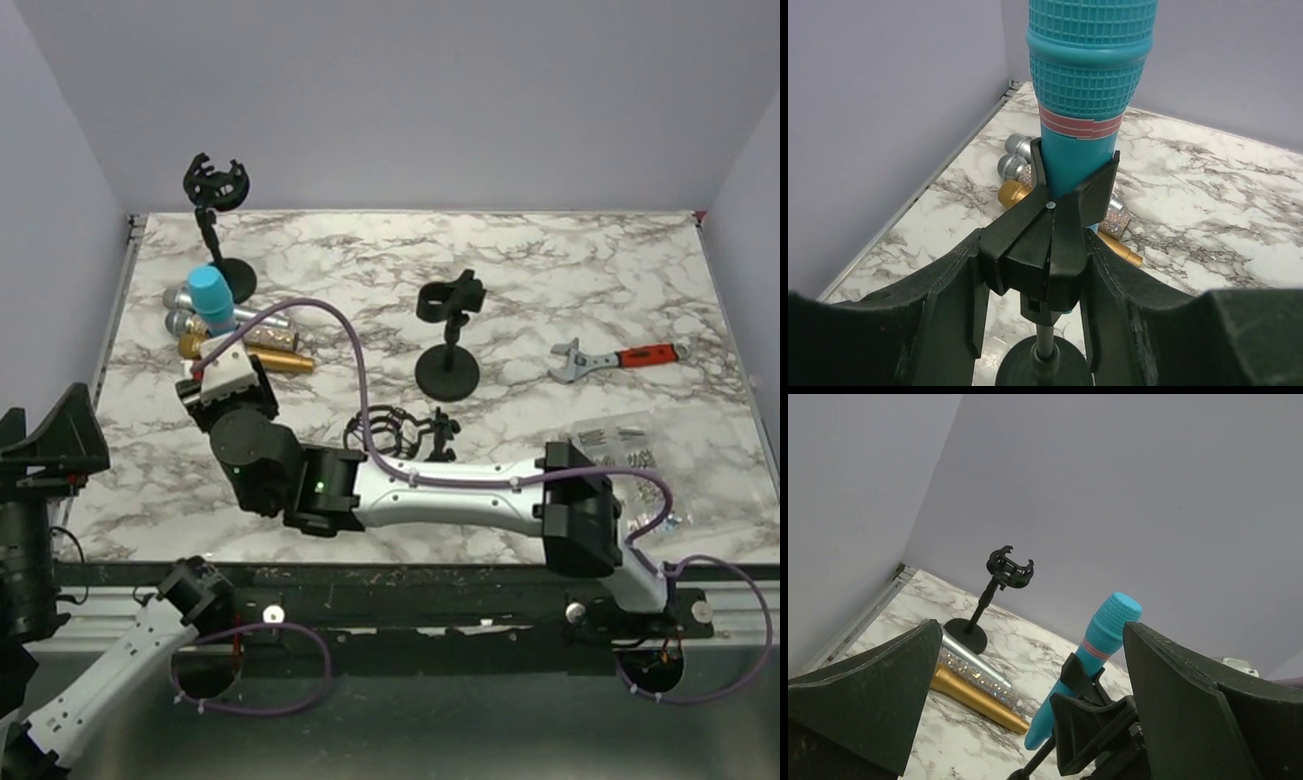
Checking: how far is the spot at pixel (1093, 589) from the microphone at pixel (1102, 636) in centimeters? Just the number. 58.5
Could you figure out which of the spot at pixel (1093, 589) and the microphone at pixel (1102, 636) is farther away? spot at pixel (1093, 589)
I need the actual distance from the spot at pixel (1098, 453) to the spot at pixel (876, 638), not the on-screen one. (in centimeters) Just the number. 62.5
